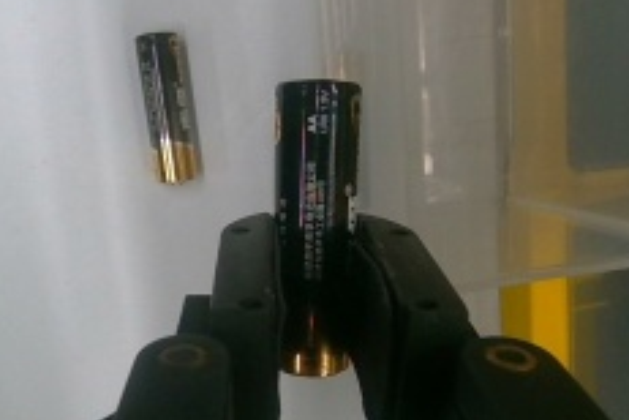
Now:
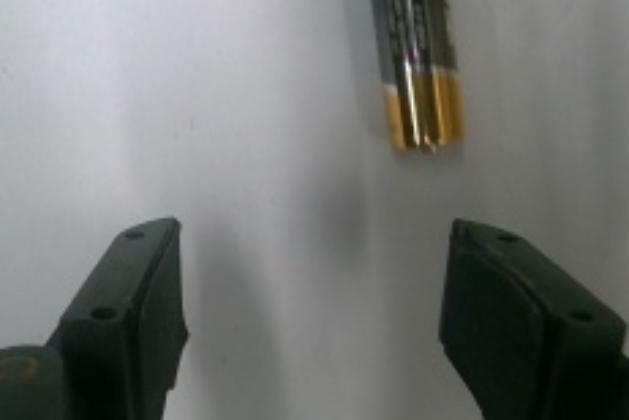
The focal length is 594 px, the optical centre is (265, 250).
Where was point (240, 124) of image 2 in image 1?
[72, 163]
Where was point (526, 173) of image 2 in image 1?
[244, 199]
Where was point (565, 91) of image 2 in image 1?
[265, 153]
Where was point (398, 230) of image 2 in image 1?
[168, 229]
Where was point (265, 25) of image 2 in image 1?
[87, 108]
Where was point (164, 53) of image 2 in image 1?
[27, 120]
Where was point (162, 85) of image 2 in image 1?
[25, 139]
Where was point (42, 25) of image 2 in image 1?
out of view
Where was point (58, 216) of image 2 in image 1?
out of view
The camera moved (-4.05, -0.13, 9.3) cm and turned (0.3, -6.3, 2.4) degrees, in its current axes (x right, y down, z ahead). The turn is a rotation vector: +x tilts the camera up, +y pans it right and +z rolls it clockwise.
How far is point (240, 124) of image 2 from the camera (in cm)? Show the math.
Match in image 1: (72, 163)
Lens distortion: small
With the camera's turn undone = (72, 163) rotated by (-0.3, 6.3, -2.4) degrees = (139, 175)
Disparity in x = 139 - 240 = -101 px
Pixels from centre = 139 - 265 = -126 px
Depth = (focal length * move right - pixels from centre * move ahead) / disparity = (594 * (-4.05) - (-126) * 9.3) / (-101) = (-2405.7 - (-1171.8)) / (-101) = -1233.9 / (-101) = 12.2 cm
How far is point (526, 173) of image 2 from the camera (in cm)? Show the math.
Match in image 1: (244, 199)
Lens distortion: small
With the camera's turn undone = (244, 199) rotated by (-0.3, 6.3, -2.4) degrees = (307, 202)
Disparity in x = 307 - 526 = -219 px
Pixels from centre = 307 - 265 = 42 px
Depth = (focal length * move right - pixels from centre * move ahead) / disparity = (594 * (-4.05) - 42 * 9.3) / (-219) = (-2405.7 - 390.6) / (-219) = -2796.3 / (-219) = 12.8 cm
